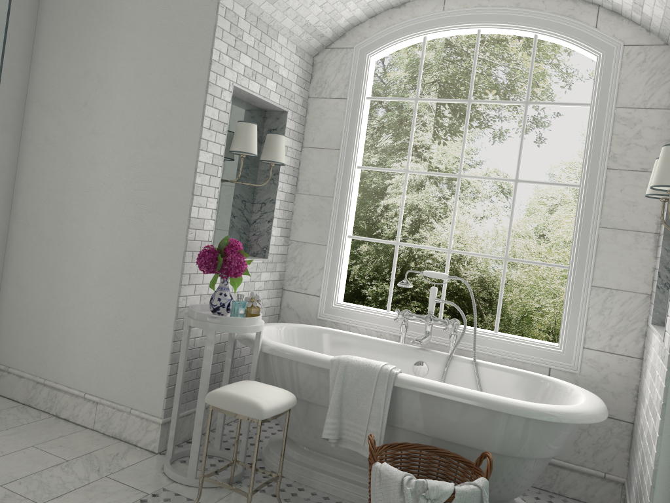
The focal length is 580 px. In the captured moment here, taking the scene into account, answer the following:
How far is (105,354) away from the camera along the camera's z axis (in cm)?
362

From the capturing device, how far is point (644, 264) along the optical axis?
3.47 m

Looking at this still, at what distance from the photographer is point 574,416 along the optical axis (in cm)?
269

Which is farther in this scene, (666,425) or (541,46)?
(541,46)

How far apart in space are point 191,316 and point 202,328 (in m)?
0.13

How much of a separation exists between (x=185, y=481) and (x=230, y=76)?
234cm

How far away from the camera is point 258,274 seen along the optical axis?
13.6 feet

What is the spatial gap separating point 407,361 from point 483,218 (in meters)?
5.58

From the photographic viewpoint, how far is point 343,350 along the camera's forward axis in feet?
12.9

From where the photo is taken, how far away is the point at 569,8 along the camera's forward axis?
373cm

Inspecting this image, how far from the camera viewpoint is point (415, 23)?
4.16 meters

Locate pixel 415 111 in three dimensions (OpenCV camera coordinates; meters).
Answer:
(0.58, -0.83, 4.16)

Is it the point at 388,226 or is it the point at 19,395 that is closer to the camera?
the point at 19,395

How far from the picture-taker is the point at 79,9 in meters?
3.89

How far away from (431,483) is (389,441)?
79cm

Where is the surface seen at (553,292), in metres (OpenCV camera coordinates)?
(3.19, 0.95, 8.44)

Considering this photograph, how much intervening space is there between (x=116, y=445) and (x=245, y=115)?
2277mm

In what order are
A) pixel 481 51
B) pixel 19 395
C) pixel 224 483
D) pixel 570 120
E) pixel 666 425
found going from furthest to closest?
pixel 481 51, pixel 570 120, pixel 19 395, pixel 224 483, pixel 666 425

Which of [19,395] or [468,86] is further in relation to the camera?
[468,86]

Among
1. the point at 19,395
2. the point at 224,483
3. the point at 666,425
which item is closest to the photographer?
the point at 666,425

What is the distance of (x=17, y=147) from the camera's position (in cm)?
405

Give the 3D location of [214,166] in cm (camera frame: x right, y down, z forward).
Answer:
(-73, -37, 355)

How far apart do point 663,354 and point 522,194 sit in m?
6.43
